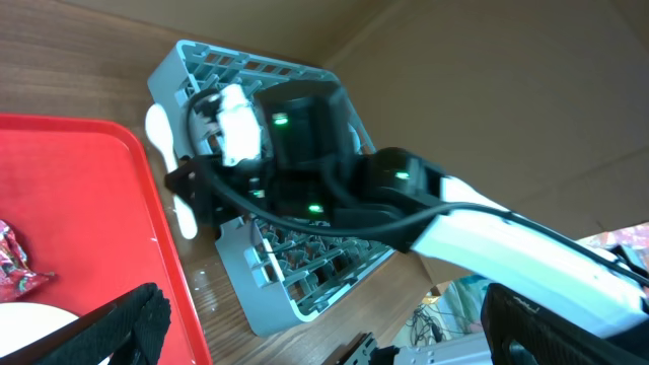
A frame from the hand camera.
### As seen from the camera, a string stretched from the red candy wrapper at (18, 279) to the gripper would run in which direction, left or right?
right

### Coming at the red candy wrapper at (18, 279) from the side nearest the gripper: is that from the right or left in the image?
right

